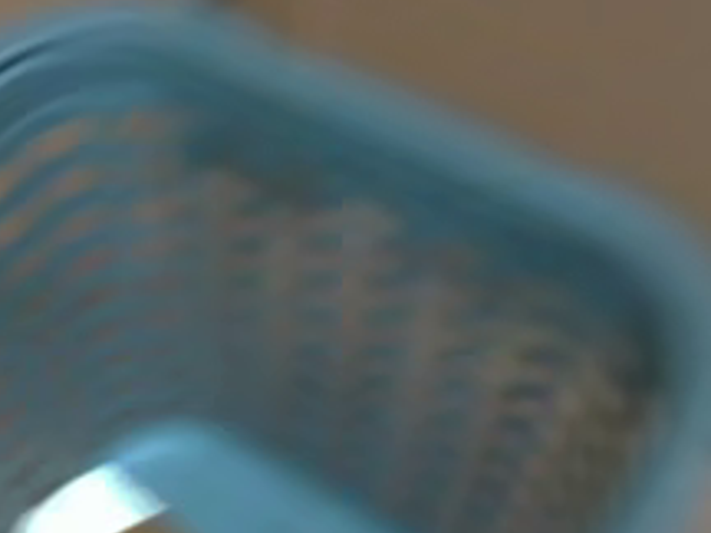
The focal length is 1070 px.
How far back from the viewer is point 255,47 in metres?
0.414

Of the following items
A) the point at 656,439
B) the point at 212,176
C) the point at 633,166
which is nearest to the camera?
the point at 656,439

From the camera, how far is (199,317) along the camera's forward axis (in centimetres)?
52.4

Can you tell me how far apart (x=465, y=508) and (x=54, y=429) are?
205 millimetres

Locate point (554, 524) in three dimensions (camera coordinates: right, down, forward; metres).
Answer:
(0.077, 0.101, 0.414)

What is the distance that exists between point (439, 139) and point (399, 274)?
0.219ft

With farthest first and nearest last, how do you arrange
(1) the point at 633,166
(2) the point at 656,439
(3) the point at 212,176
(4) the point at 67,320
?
(1) the point at 633,166 → (4) the point at 67,320 → (3) the point at 212,176 → (2) the point at 656,439

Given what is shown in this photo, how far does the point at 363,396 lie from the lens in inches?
19.42

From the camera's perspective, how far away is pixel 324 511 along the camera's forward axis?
565 millimetres

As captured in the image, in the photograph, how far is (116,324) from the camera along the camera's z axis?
52.3 cm

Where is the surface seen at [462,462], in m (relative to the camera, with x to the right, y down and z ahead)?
(0.048, 0.089, 0.481)

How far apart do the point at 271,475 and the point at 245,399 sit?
0.048 metres

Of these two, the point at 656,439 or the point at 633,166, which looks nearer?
the point at 656,439

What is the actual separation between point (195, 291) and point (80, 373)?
0.240ft

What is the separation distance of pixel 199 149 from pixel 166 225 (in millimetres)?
52

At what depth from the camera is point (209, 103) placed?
42.7 cm

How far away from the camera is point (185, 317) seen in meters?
0.526

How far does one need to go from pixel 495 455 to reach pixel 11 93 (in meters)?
0.248

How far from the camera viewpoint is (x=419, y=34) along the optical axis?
627 millimetres

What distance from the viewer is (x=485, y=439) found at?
45.9 cm

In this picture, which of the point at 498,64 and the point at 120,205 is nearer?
the point at 120,205

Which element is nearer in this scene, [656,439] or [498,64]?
[656,439]

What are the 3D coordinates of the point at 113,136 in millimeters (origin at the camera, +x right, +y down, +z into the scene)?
(-102, -54, 451)
